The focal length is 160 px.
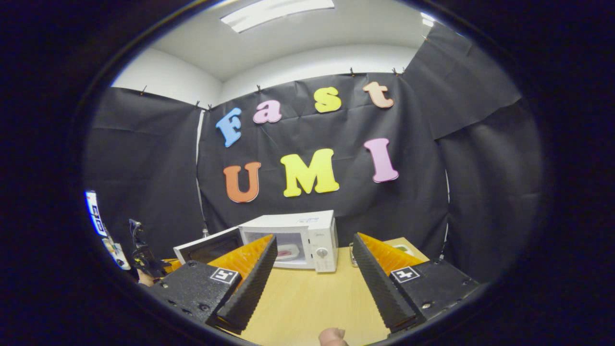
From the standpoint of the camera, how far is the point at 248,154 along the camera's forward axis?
1012 mm

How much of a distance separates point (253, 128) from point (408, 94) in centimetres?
120.2

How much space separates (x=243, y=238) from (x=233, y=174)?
1.921 feet

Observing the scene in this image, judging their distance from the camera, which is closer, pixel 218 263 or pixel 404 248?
pixel 218 263

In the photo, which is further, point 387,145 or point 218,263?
point 387,145

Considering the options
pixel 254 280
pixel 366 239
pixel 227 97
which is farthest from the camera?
pixel 227 97

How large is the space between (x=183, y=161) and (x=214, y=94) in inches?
59.56

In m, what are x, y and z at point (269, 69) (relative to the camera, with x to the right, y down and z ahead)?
(-0.517, -1.655, 1.591)

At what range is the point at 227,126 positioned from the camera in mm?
1060

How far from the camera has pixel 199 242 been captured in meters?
0.361

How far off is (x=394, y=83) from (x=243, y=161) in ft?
4.369

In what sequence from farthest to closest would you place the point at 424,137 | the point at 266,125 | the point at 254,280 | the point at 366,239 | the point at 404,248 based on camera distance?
the point at 266,125 → the point at 424,137 → the point at 404,248 → the point at 366,239 → the point at 254,280

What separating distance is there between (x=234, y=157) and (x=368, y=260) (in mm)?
1119

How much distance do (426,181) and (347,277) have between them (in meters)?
0.767

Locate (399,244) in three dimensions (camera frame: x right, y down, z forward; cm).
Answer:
(46.4, 39.1, 60.8)

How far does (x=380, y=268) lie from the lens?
0.077 m

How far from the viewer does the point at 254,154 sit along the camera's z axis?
3.297 ft

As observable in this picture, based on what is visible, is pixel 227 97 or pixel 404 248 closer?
pixel 404 248

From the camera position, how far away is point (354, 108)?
90.8 cm

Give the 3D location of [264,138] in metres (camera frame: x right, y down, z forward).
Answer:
(-0.297, -0.300, 1.008)

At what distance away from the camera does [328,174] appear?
896mm

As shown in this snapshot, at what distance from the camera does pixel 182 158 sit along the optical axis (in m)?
0.902

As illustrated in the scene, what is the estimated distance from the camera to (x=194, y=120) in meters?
1.010
